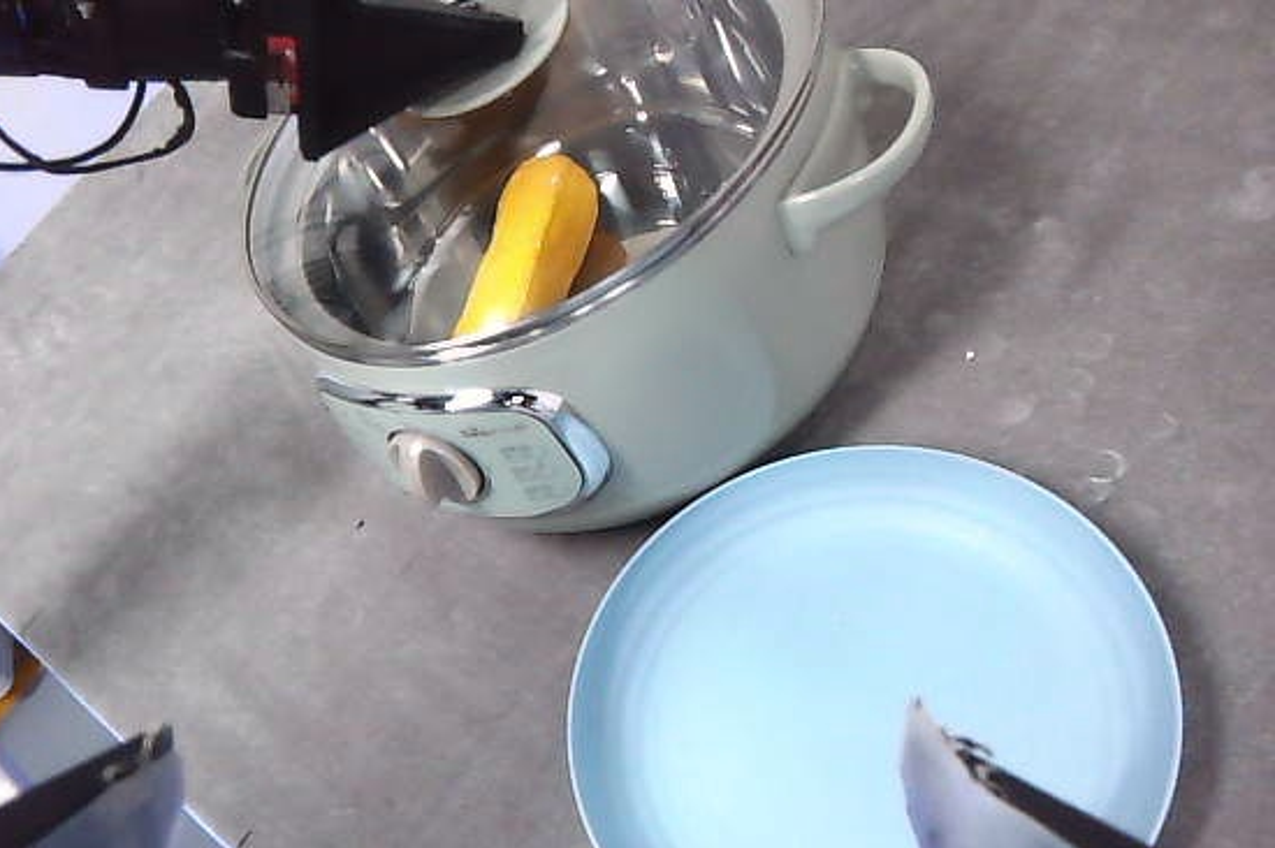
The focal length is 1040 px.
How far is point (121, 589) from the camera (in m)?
0.560
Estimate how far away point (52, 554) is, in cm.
59.8
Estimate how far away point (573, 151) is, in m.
0.479
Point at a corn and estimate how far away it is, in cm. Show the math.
Position in the image: (529, 239)
Opposite edges: (489, 239), (581, 272)
Span in the image = sqrt((581 - 489)**2 + (272 - 239)**2) = 98 px
Actual span ~ 4.2 cm
Depth = focal length * actual span / span in the image = 1040 * 4.2 / 98 = 44.6 cm
